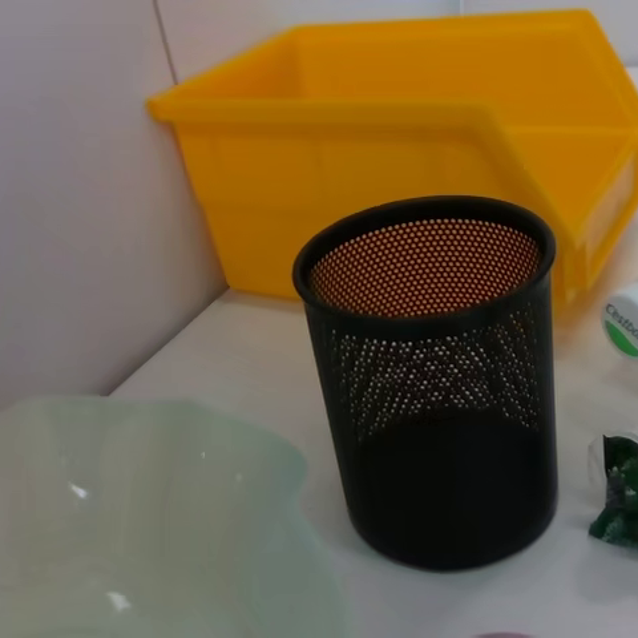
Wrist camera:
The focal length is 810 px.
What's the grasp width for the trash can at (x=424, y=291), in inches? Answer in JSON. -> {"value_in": 3.0}
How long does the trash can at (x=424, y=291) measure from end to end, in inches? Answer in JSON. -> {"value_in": 5.1}
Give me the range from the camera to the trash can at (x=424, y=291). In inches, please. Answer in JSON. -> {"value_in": 11.9}
